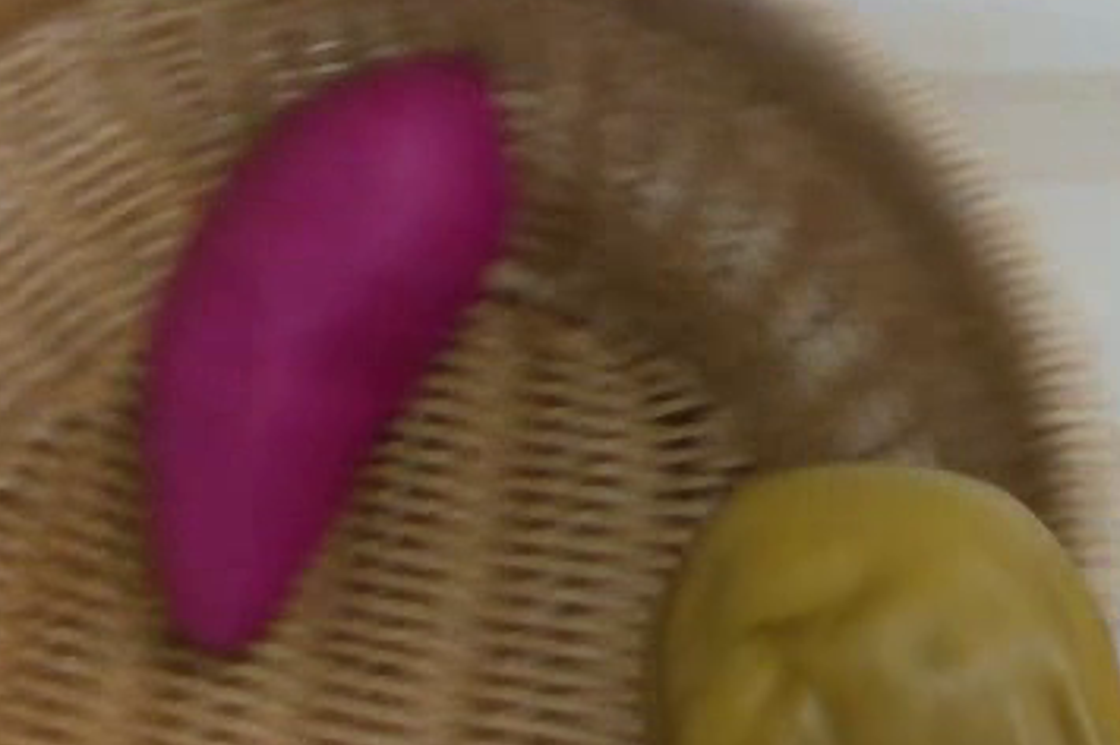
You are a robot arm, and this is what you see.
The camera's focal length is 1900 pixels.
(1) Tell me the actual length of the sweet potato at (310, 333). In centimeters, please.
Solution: 10.4 centimeters end to end.
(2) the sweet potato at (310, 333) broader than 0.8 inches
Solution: yes
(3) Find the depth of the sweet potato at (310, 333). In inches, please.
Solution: Roughly 13.1 inches from the viewpoint.
